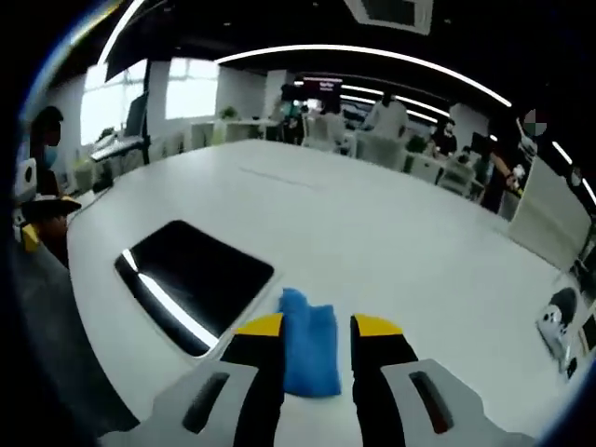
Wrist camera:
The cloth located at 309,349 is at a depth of 15.4 cm.
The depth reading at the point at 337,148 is 199.8 cm.
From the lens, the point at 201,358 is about 13.2 cm away.
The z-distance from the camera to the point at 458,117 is 348.4 cm.
